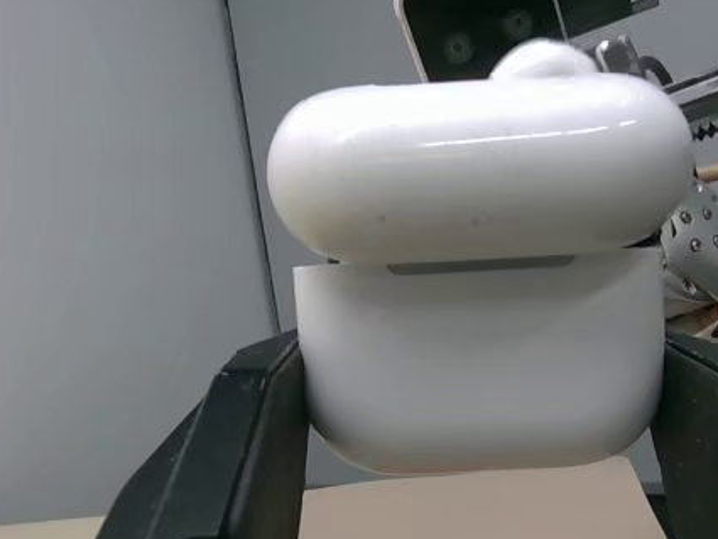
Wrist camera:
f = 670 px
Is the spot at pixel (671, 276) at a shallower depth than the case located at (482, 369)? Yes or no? no
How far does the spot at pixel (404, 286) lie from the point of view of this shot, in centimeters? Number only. 8.7
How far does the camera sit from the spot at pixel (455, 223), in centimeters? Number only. 7.6
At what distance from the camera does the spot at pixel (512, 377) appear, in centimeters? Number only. 8.5
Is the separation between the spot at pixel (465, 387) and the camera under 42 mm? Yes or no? no
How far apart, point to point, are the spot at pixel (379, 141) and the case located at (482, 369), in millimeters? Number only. 32
